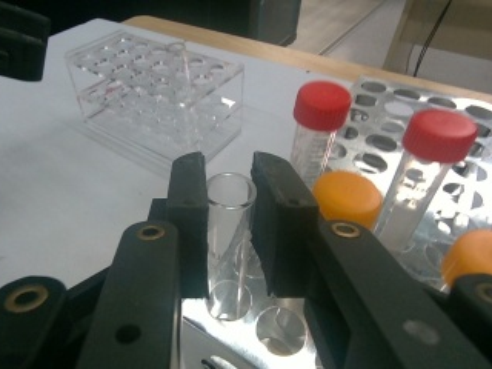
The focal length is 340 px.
Query: If you stretched a string from the red cap at (323, 102) straight to the orange-capped tube at (488, 251), how long would it be, in centimeters? Leave out the unit.
Result: 7.0
Query: What's the minimum gripper opening that fits around the red cap at (323, 102), in centimeters? Leave out the unit.
Result: 2.0
Query: From the camera, how far is the orange-capped tube at (488, 251), in centimeters? Leave out the unit.
Result: 8.8
